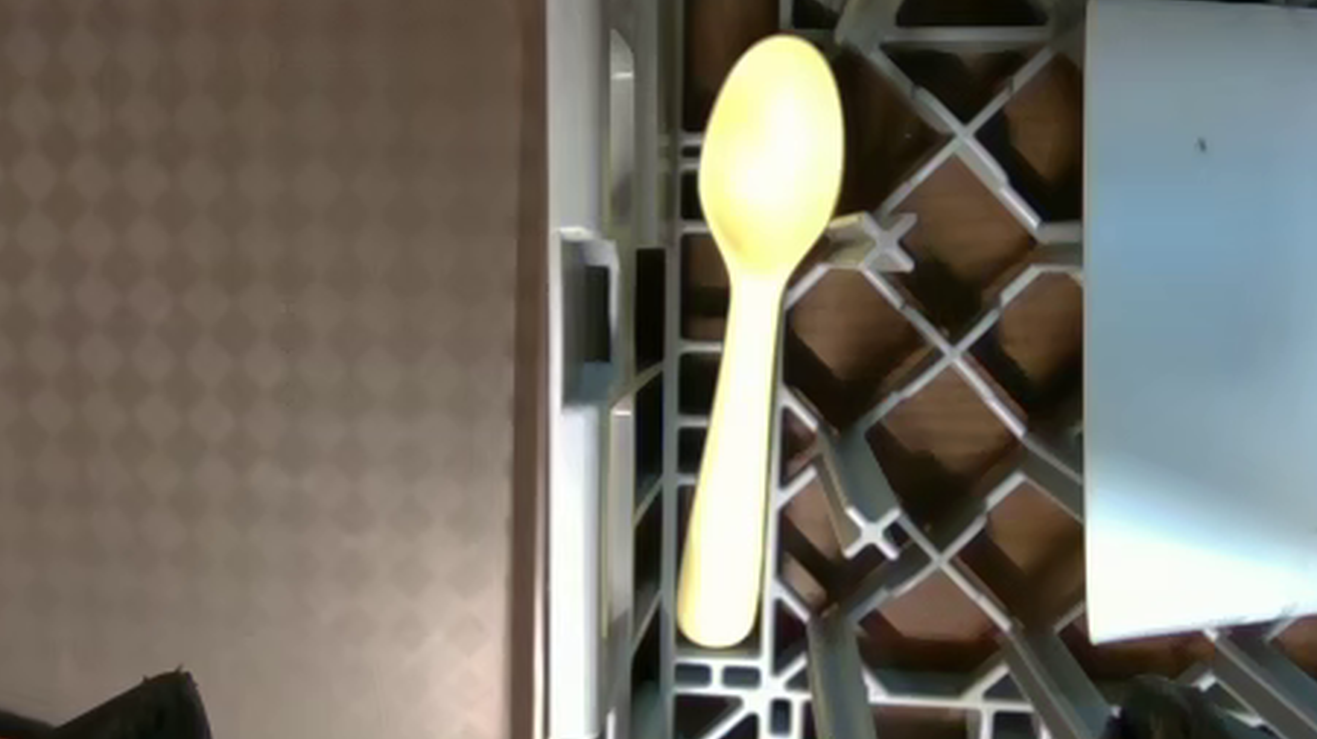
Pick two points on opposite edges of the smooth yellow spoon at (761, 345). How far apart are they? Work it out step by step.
Actual span ≈ 15.0 cm
Edge pixels: (747, 634), (777, 36)
Span in pixels = sqrt((777 - 747)^2 + (634 - 36)^2) = 599 px
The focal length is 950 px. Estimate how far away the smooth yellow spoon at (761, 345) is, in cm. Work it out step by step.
Distance from the camera = focal length * actual span / span in pixels = 950 * 15.0 / 599 = 23.8 cm
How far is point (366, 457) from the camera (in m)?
0.279
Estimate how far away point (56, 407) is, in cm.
28.8
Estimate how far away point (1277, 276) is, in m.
0.128
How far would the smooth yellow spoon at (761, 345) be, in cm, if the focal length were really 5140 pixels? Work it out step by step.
Distance from the camera = focal length * actual span / span in pixels = 5140 * 15.0 / 599 = 128.7 cm
